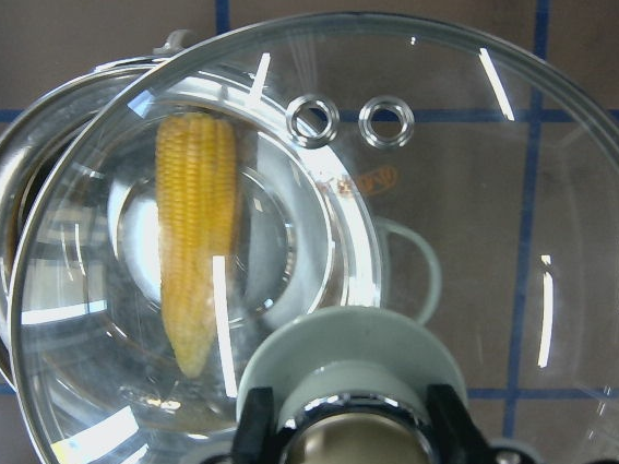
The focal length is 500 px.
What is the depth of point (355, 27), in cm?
18.2
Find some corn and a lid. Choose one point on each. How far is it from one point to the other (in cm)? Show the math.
Corn: at (195, 144), depth ≈ 29.0 cm
Lid: at (290, 150), depth ≈ 28.8 cm
Offset in the image plane ≈ 5.5 cm
Depth offset = 29.0 - 28.8 = 0.2 cm
Total distance = sqrt(offset in the image plane^2 + depth offset^2) = sqrt(5.5^2 + 0.2^2) = 5.5 cm
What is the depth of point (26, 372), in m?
0.193
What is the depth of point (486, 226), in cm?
42.0
